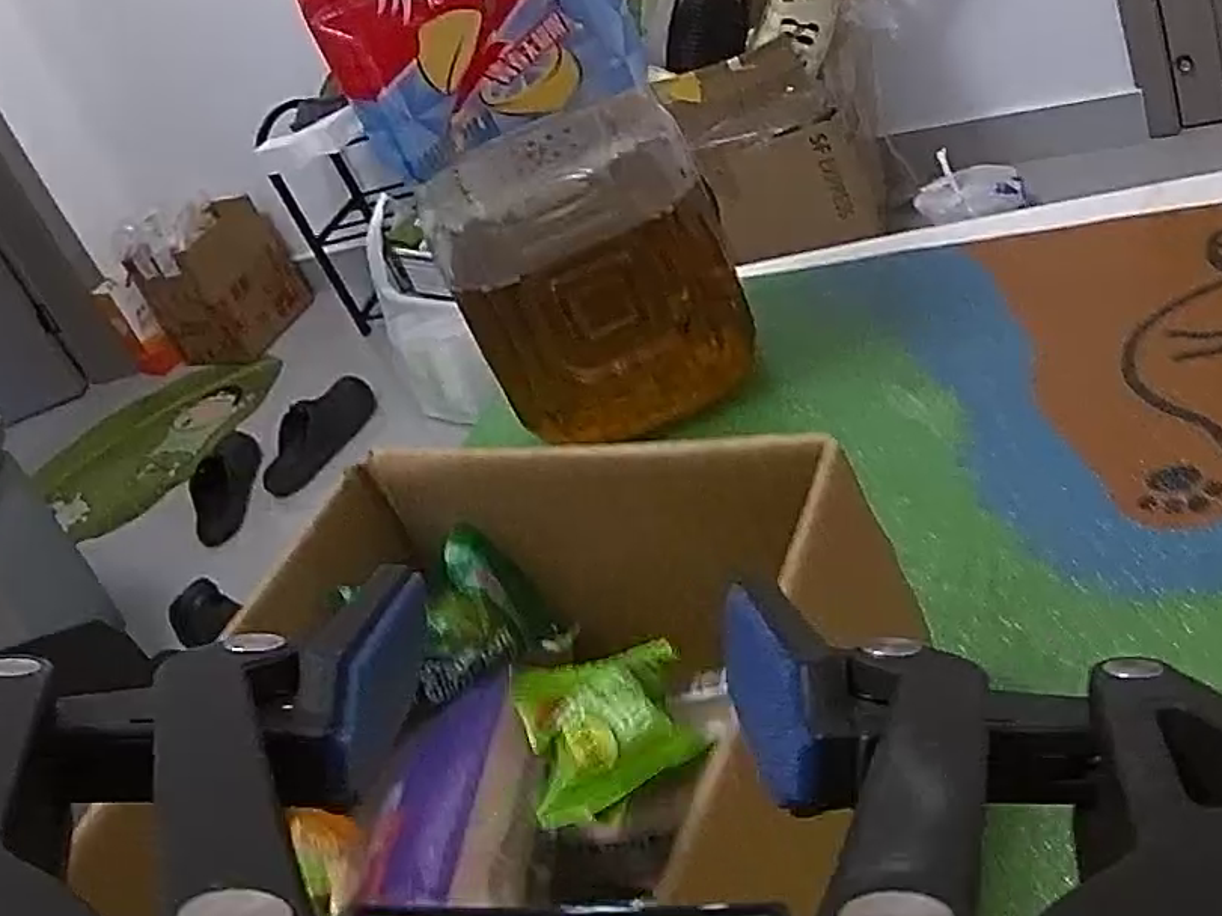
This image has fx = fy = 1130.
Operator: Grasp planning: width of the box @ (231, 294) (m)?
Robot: Around 0.36 m
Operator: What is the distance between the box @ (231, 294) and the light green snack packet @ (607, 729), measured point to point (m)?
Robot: Around 2.35 m
